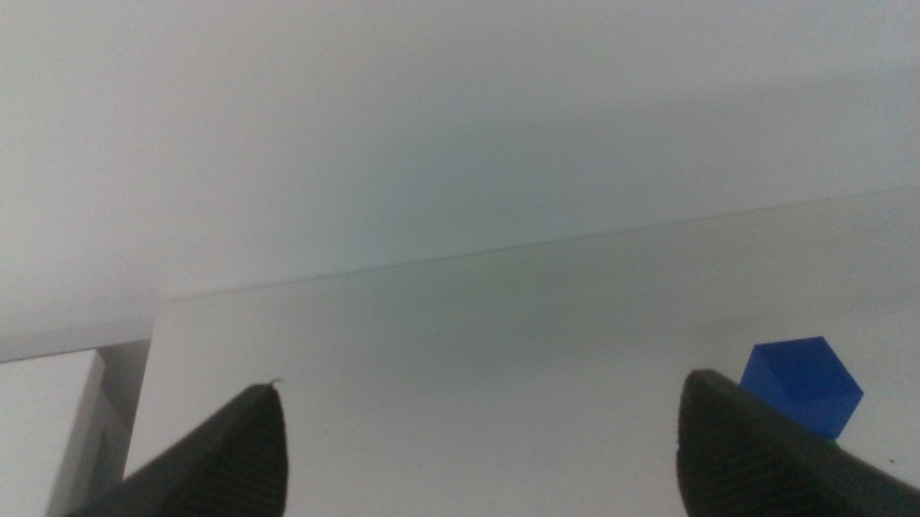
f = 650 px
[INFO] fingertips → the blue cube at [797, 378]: 37.8 cm.
